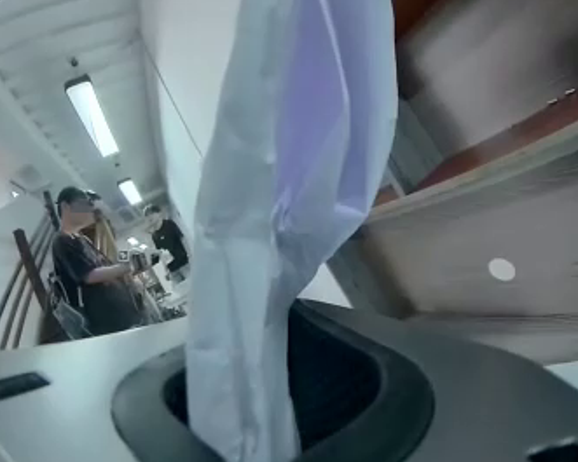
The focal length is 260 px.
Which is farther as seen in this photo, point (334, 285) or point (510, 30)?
point (334, 285)

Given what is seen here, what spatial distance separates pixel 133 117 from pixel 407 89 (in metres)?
3.001

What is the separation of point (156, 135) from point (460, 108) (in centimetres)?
314.6

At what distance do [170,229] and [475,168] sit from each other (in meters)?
3.627

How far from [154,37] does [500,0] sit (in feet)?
6.006

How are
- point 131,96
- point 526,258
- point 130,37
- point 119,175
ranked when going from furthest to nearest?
point 119,175 > point 131,96 > point 130,37 > point 526,258

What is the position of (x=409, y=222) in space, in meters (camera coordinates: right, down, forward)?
(0.251, -0.012, 0.529)

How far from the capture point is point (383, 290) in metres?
0.677

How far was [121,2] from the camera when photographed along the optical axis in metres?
1.153

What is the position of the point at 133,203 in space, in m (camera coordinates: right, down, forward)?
(-2.571, -0.381, 3.992)

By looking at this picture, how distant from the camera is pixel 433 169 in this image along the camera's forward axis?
1.215ft

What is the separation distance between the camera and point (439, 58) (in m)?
0.303

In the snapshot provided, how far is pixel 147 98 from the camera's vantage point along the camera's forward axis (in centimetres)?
223.3

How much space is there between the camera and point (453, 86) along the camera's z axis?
314 millimetres

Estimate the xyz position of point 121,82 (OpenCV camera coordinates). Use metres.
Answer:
(-1.531, -1.271, 1.875)

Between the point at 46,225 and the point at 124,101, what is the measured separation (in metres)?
4.314

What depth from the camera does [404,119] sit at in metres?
0.370

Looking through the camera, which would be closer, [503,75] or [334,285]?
[503,75]

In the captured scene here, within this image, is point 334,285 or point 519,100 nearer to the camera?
point 519,100

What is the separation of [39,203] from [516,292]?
722.5cm

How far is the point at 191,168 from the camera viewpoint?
196.9 cm

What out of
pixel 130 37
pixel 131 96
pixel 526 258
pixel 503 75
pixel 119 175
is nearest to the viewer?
pixel 503 75

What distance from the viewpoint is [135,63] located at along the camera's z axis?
5.760 ft
